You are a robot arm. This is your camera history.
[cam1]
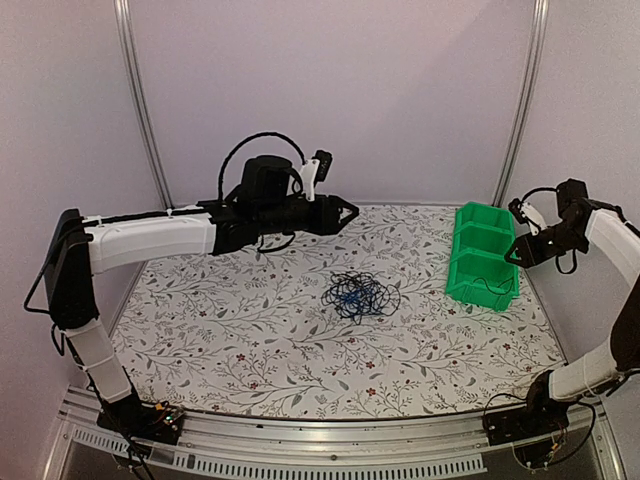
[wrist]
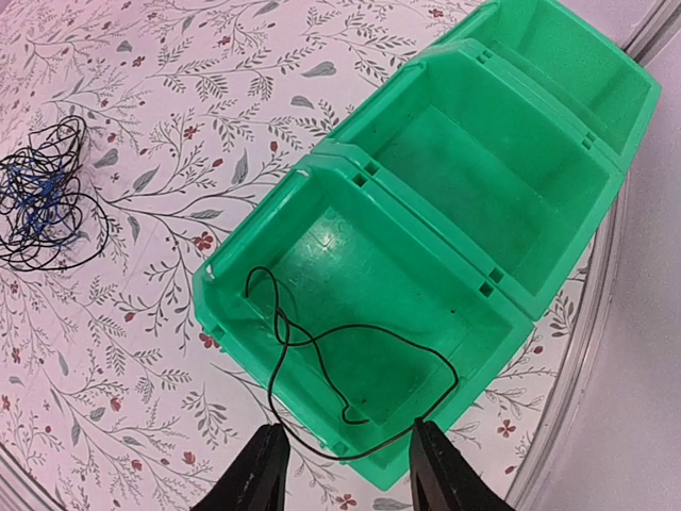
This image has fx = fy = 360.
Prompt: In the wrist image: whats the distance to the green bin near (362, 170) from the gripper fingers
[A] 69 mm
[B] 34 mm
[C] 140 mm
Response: C

